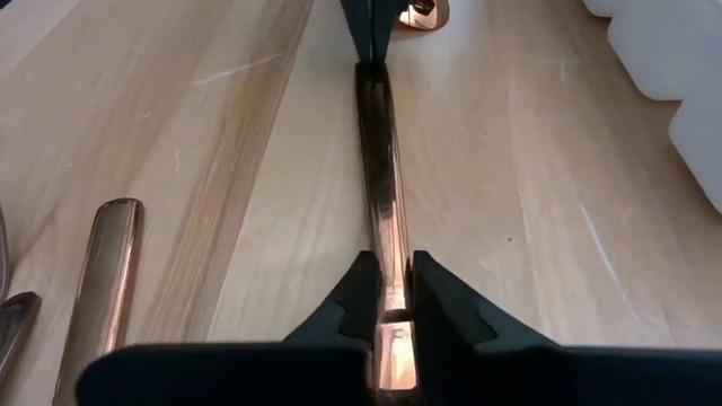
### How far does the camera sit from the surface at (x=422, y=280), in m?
The range from the camera to the surface at (x=422, y=280) is 0.087 meters.

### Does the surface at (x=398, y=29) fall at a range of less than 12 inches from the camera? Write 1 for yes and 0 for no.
1

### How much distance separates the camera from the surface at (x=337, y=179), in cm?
Seen from the camera, the surface at (x=337, y=179) lies at a depth of 9.9 centimeters.

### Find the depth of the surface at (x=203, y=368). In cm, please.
Seen from the camera, the surface at (x=203, y=368) lies at a depth of 3.5 centimeters.

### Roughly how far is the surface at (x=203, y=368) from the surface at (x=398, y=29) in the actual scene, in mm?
The estimated distance from the surface at (x=398, y=29) to the surface at (x=203, y=368) is 128 millimeters.

